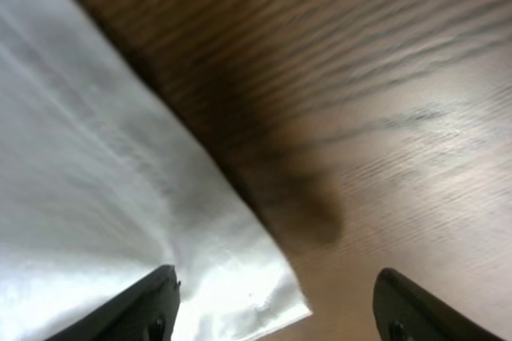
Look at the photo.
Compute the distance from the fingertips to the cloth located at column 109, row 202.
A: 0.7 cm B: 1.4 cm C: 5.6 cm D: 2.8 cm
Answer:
C
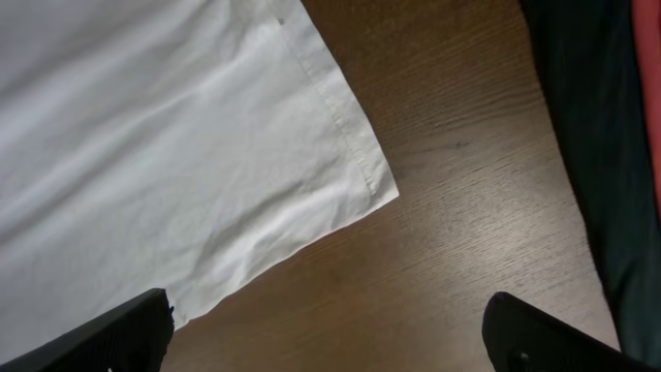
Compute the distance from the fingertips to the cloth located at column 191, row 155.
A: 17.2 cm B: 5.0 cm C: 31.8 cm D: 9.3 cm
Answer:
A
